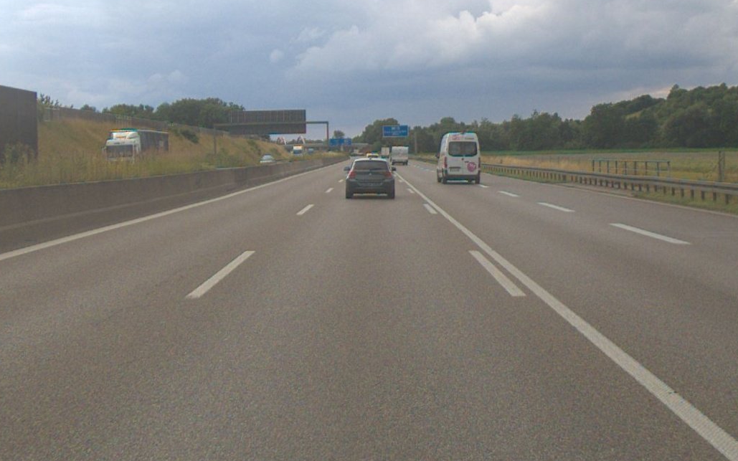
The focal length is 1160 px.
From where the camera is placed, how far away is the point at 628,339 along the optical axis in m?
9.98

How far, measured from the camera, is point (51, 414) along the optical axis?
7087 mm

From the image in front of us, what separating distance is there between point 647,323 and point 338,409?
4652 mm

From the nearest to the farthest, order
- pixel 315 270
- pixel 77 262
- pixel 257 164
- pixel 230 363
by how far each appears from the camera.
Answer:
pixel 230 363
pixel 315 270
pixel 77 262
pixel 257 164

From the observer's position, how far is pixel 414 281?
47.3 feet

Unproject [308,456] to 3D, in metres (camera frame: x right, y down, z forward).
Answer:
(-0.31, 1.11, 6.08)

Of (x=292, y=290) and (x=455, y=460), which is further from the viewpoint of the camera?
(x=292, y=290)

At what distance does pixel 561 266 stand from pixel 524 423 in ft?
32.5

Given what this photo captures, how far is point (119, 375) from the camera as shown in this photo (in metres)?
8.40

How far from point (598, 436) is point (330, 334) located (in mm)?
3994

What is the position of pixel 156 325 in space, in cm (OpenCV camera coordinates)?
(-194, 82, 1075)

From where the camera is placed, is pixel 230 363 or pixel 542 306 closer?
pixel 230 363

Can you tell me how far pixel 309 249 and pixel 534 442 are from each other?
13.1 meters

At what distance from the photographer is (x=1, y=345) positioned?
9527 mm

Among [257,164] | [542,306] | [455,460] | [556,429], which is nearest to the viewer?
[455,460]

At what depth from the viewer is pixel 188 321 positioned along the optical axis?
36.0 ft

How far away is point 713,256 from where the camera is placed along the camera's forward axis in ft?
58.6

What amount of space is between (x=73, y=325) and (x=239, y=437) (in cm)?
474

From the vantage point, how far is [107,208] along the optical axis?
90.3ft

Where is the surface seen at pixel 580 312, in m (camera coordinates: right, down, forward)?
(2.10, 0.78, 11.55)

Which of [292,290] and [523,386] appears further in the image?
[292,290]

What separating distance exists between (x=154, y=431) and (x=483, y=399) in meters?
2.10

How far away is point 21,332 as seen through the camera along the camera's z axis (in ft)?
34.1
